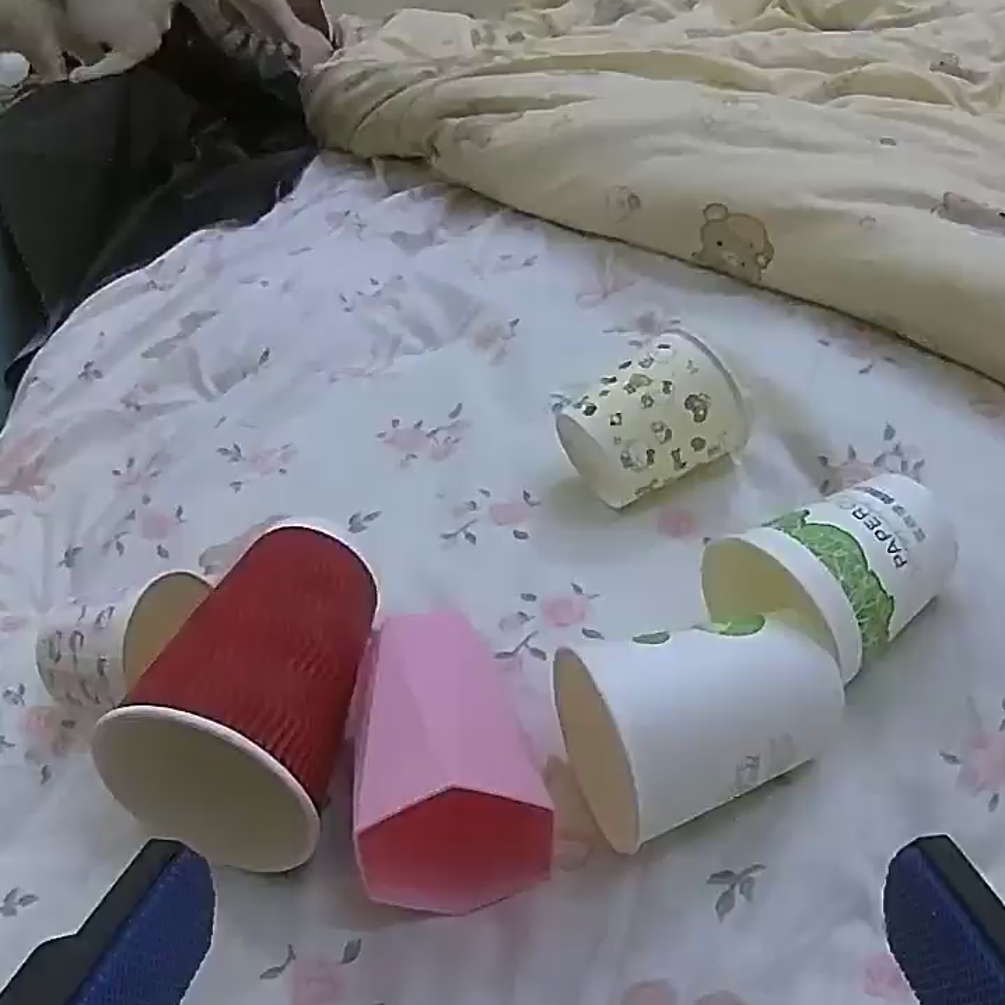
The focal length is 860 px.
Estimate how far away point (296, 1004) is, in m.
0.264
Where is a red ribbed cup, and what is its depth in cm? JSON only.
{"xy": [248, 696], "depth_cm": 26.8}
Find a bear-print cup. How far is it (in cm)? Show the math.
Position in the image: (654, 420)
Opposite edges: (624, 358), (679, 480)
Size in pixels = √((679 - 624)² + (480 - 358)²) = 134 px
Physical size ≈ 6.3 cm
Distance from the camera = focal length × physical size / size in pixels = 860 × 6.3 / 134 = 40.4 cm
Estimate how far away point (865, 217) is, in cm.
42.8
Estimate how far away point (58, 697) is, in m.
0.338
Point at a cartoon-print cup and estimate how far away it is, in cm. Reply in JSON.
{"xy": [93, 640], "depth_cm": 31.6}
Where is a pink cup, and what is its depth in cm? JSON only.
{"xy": [441, 760], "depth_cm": 25.3}
